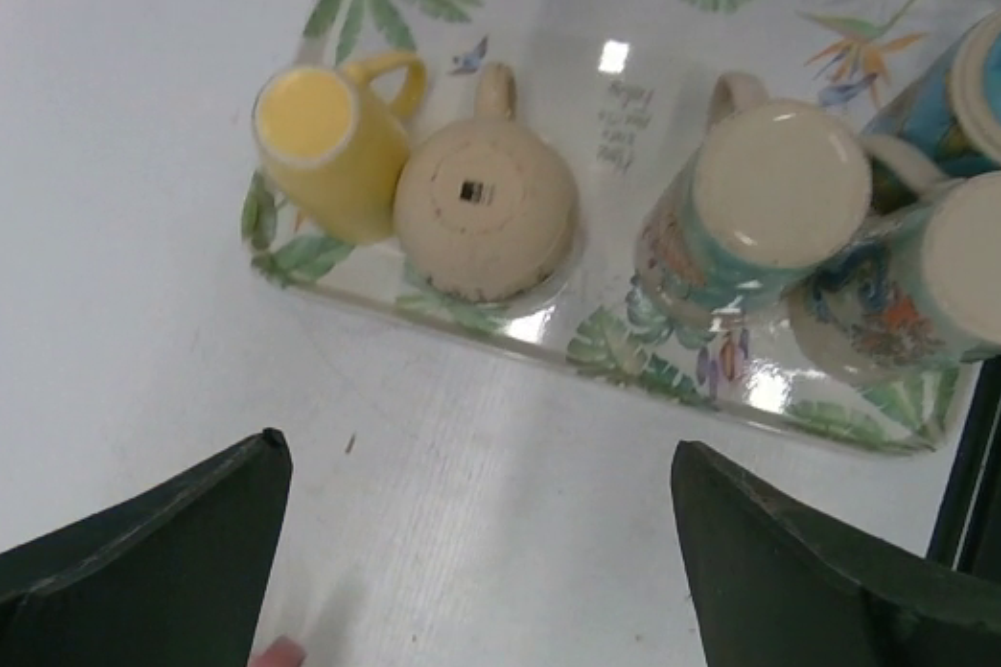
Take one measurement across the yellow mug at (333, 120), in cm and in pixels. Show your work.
Actual size ≈ 8.4 cm
Opposite edges: (311, 218), (347, 64)
Size in pixels = sqrt((347 - 311)^2 + (218 - 64)^2) = 158 px
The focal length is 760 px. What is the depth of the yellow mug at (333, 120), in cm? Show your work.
Distance = focal length * actual size / size in pixels = 760 * 8.4 / 158 = 40.4 cm
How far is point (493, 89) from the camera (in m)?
0.41
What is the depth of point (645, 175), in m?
0.46
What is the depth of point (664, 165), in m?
0.46
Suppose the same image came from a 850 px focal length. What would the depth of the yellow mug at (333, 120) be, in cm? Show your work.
Distance = focal length * actual size / size in pixels = 850 * 8.4 / 158 = 45.2 cm
